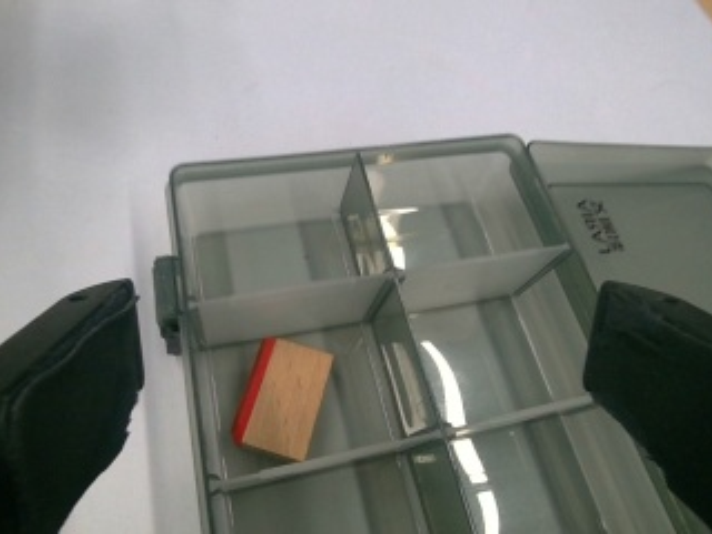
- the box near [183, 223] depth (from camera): 15.1 centimeters.
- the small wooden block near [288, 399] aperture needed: 2.4 centimeters.
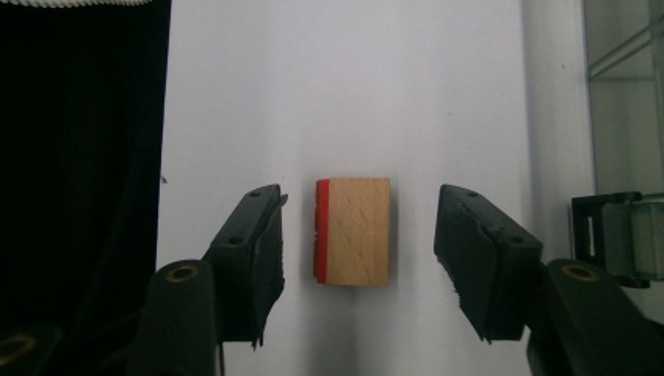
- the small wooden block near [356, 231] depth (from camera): 11.3 centimeters.
